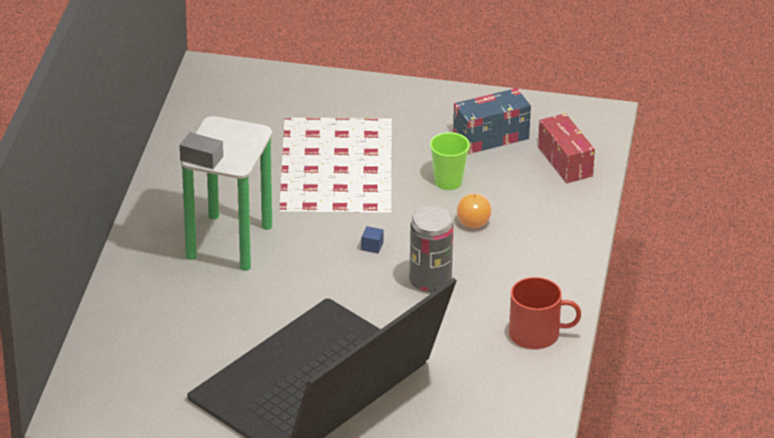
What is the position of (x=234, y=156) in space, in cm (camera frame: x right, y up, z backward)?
(-27.4, 11.2, -489.9)

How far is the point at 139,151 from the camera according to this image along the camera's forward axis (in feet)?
17.178

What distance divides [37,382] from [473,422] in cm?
75.0

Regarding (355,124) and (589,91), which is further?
(589,91)

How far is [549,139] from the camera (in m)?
5.233

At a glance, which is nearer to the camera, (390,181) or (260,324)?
(260,324)

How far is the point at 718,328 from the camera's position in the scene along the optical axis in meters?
5.826

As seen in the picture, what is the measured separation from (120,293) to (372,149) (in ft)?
2.074

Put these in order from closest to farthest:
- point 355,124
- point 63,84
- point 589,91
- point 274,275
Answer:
point 63,84
point 274,275
point 355,124
point 589,91

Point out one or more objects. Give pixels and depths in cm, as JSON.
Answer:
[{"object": "jar", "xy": [431, 248], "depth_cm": 488.5}, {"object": "box", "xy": [566, 148], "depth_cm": 518.8}]

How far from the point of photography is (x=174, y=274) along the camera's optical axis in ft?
16.364

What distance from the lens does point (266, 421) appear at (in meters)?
4.664

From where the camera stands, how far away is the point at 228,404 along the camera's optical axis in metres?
4.696

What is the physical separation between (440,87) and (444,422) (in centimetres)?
98.4

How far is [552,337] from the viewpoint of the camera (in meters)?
4.834

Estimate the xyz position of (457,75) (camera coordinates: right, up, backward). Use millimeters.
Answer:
(169, 344, -6546)

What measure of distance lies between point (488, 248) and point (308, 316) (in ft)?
1.284

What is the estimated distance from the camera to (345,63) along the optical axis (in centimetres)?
657.9
